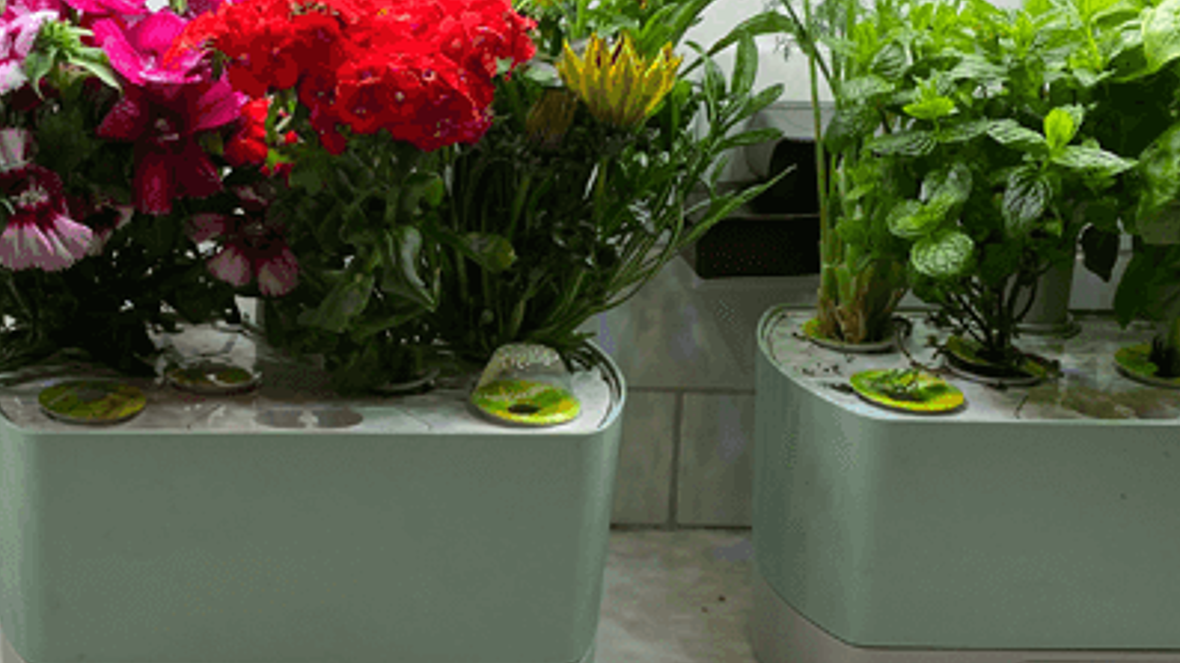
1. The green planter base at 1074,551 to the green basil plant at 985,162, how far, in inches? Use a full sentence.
A straight line from the green planter base at 1074,551 to the green basil plant at 985,162 would be 6.5 inches long.
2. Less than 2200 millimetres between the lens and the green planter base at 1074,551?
Yes
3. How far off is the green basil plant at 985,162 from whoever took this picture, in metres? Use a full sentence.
The distance from the camera to the green basil plant at 985,162 is 1.256 metres.
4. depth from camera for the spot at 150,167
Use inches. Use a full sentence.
From the viewpoint of this photo, the spot at 150,167 is 47.0 inches away.
